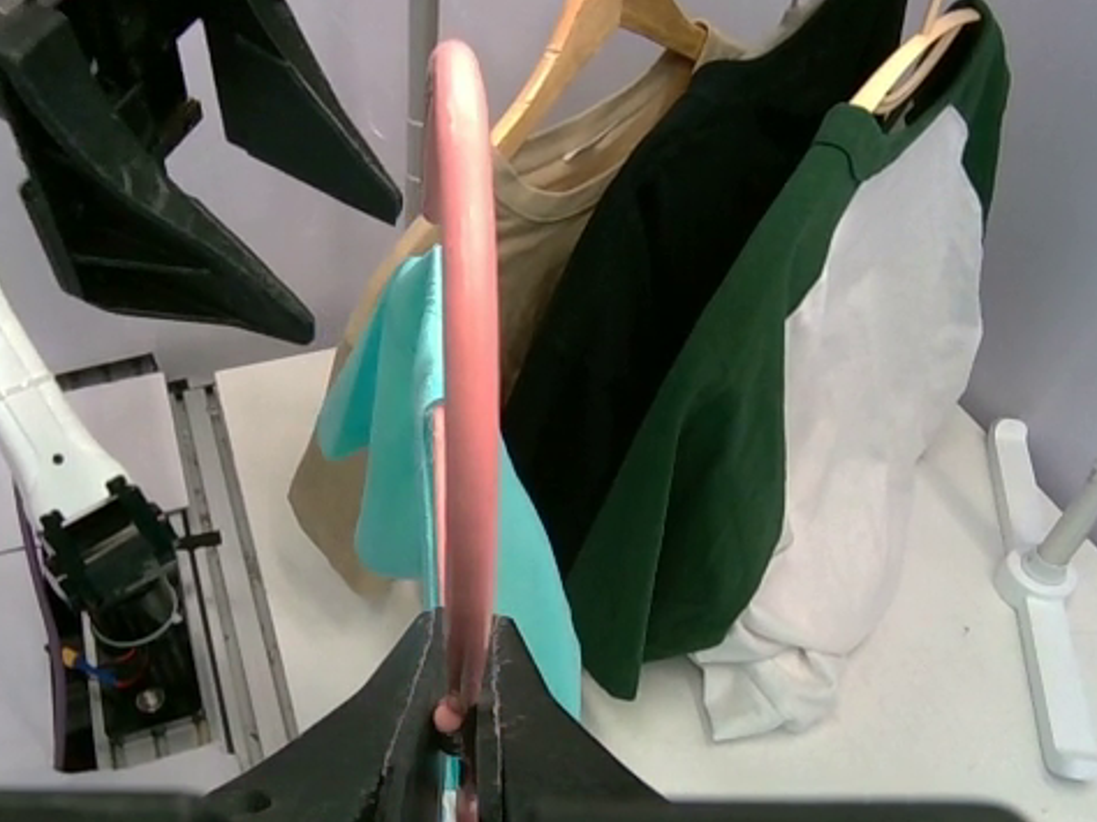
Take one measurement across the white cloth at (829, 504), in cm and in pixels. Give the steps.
True size ≈ 43.7 cm
Opposite edges: (759, 733), (951, 109)
Apparent size = √((951 - 759)² + (733 - 109)²) = 653 px
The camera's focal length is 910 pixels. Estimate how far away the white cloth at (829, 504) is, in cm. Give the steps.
Depth = focal length · true size / apparent size = 910 · 43.7 / 653 = 60.9 cm
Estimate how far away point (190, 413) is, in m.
0.89
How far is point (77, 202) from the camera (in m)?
0.28
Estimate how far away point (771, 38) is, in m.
0.52
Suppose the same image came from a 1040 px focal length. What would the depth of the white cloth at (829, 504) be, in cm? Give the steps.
Depth = focal length · true size / apparent size = 1040 · 43.7 / 653 = 69.6 cm
